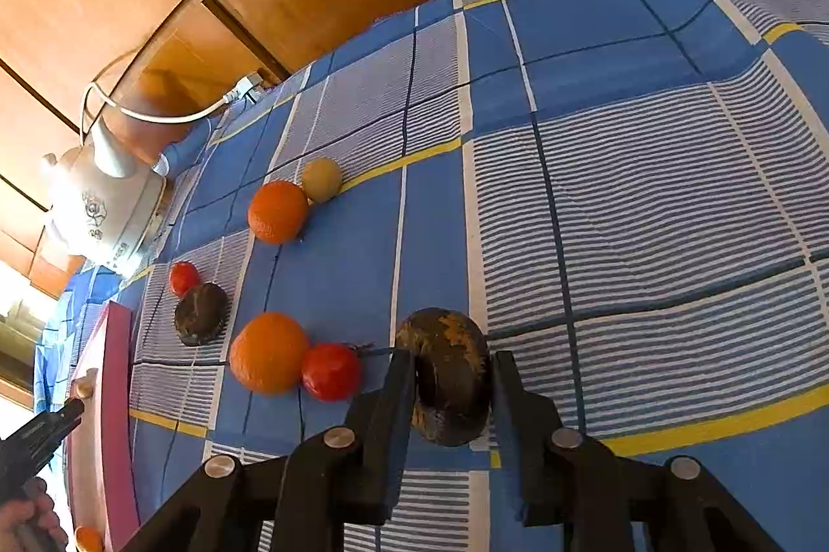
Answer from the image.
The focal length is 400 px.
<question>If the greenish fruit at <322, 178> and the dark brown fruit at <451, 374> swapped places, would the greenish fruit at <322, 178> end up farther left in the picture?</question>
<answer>no</answer>
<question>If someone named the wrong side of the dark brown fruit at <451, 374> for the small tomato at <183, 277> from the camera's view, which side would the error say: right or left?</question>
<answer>right</answer>
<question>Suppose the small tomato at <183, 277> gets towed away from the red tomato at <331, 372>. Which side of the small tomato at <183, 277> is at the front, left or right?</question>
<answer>left</answer>
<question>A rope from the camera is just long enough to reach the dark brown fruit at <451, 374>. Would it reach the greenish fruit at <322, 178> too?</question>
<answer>no</answer>
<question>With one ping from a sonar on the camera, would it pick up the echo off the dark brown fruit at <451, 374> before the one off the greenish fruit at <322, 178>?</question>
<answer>yes</answer>
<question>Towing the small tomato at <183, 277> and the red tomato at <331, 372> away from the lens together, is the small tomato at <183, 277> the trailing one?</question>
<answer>no</answer>
